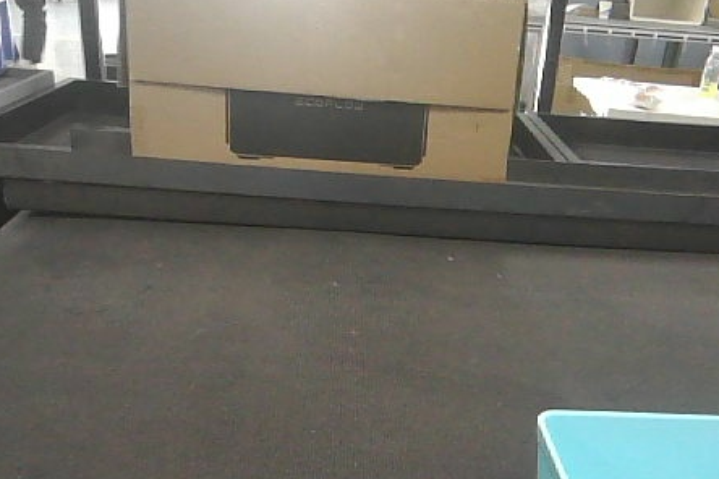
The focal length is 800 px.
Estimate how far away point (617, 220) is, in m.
1.020
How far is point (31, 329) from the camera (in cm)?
72.4
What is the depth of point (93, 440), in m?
0.582
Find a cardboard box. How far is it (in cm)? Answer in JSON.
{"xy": [321, 80], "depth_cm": 93.7}
